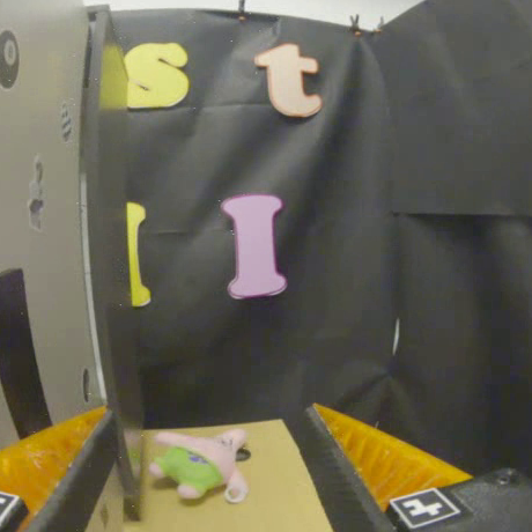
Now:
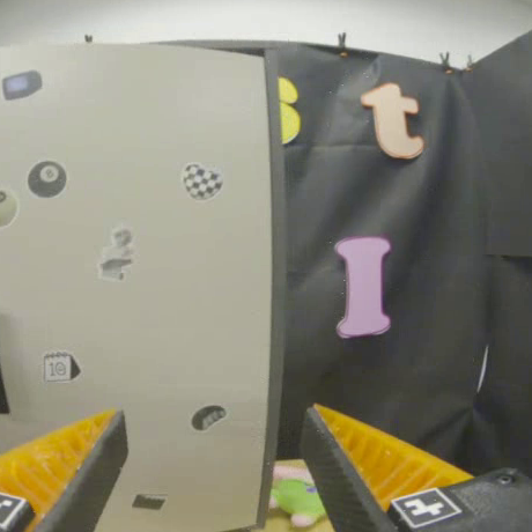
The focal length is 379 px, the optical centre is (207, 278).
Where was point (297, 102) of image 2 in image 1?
[187, 65]
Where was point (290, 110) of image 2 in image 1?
[178, 73]
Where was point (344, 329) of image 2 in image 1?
[235, 289]
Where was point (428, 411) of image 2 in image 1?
[339, 378]
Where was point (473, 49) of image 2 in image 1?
[385, 10]
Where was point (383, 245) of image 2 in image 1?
[274, 203]
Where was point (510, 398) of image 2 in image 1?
[429, 364]
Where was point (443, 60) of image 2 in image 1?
[352, 22]
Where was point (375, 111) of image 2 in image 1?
[269, 71]
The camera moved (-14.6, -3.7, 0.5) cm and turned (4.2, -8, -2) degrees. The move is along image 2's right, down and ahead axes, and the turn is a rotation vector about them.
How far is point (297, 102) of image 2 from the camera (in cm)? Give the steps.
In image 1: (187, 65)
Lens distortion: too large to triangulate
Depth by eye ≈ 86.9 cm
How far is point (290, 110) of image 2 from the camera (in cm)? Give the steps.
In image 1: (178, 73)
Lens distortion: too large to triangulate
Depth by eye ≈ 87.3 cm
